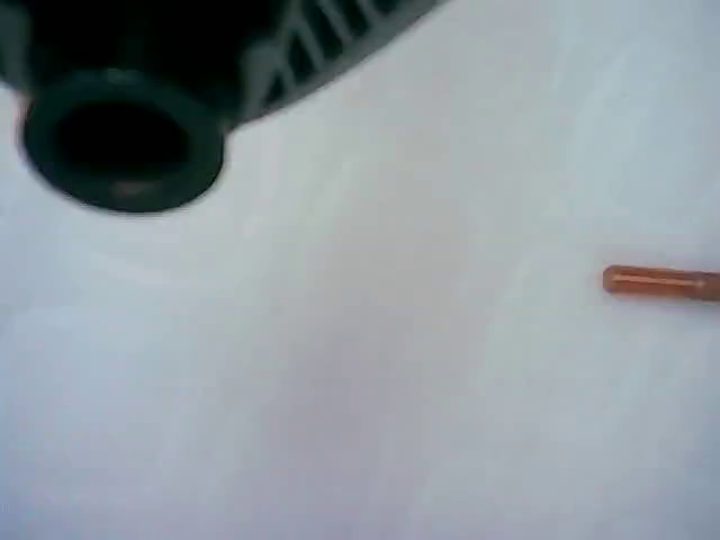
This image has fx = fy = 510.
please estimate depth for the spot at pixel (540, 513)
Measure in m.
0.290 m
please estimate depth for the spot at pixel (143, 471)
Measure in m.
0.317 m
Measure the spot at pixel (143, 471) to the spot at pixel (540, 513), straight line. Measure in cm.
24.0 cm
